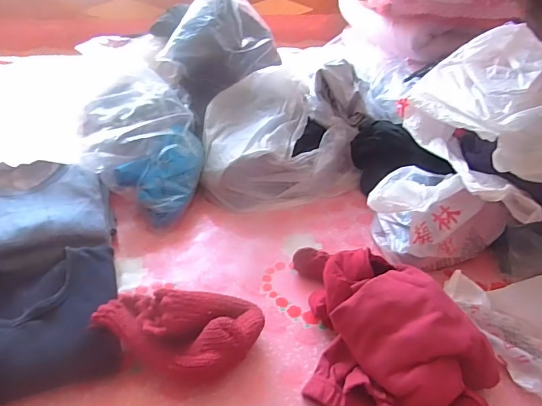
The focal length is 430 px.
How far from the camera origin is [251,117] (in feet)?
3.40

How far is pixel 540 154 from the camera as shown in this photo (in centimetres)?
70.0

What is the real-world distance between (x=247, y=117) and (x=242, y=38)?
0.21 metres

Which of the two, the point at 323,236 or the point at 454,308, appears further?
the point at 323,236

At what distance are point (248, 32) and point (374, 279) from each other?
0.77 m

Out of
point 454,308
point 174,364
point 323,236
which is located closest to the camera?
point 174,364

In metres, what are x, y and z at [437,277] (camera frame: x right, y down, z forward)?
(0.323, 0.144, 0.838)

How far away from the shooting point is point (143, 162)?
833 mm

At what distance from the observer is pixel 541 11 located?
127.6 cm

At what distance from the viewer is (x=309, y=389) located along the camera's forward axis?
61.2 cm

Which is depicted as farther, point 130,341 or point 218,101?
point 218,101

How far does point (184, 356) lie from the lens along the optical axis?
1.893 ft

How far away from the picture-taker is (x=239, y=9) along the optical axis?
42.98 inches

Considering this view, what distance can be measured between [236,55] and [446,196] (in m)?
0.58

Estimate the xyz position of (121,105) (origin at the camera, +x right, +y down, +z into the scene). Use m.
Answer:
(-0.332, -0.217, 0.951)

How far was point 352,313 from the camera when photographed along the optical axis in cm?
62.1

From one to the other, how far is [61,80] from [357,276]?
3.801 feet

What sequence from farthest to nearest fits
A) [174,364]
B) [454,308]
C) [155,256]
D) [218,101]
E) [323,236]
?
1. [218,101]
2. [323,236]
3. [155,256]
4. [454,308]
5. [174,364]

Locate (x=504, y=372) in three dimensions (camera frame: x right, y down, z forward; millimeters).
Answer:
(357, 259, 658)

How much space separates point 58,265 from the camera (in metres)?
0.68

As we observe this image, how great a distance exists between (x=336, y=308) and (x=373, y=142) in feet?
1.58

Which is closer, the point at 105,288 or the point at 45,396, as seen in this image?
the point at 45,396

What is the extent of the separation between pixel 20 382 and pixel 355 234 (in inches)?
25.45
